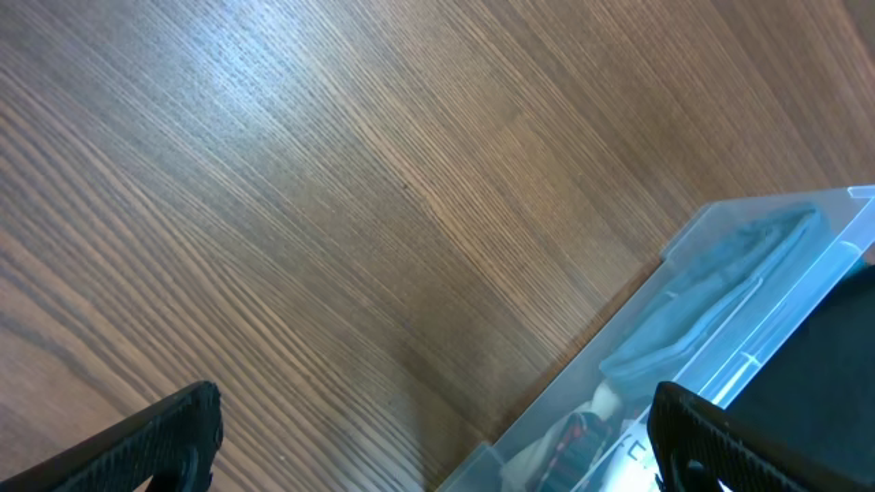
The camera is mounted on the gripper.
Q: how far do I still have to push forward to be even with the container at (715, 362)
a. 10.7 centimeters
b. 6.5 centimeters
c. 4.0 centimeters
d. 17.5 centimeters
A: a.
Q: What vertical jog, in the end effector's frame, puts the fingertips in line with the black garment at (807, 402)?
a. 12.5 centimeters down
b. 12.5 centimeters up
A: a.
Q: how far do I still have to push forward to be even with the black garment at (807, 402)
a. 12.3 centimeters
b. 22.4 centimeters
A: a.
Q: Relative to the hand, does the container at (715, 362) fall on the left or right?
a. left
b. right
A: b.
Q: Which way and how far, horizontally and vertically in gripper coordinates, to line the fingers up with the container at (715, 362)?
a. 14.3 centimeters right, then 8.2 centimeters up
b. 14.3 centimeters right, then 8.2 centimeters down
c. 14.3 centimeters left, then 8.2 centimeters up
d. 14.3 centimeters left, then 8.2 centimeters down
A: b.
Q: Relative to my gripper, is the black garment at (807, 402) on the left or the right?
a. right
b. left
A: a.
